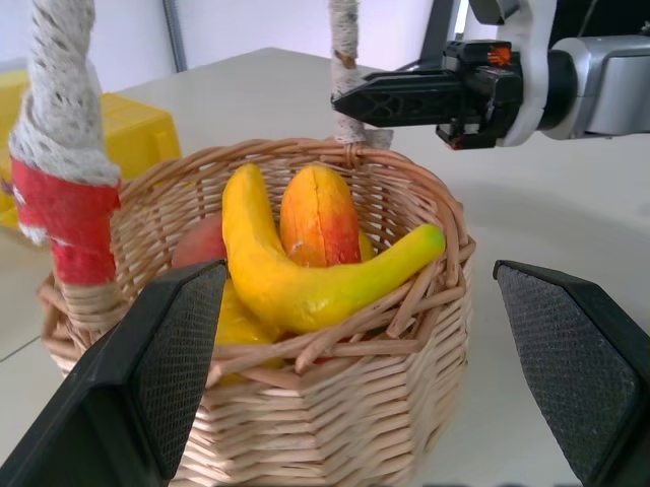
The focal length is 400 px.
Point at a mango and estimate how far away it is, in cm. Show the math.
Pixel: (319, 220)
Endpoints: (281, 217), (357, 214)
Span in the image = sqrt((357 - 281)**2 + (217 - 214)**2) = 76 px
Real span ~ 4.4 cm
Distance from the camera = focal length * real span / span in the image = 400 * 4.4 / 76 = 23.2 cm
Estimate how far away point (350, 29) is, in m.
0.210
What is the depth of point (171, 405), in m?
0.069
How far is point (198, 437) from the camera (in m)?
0.138
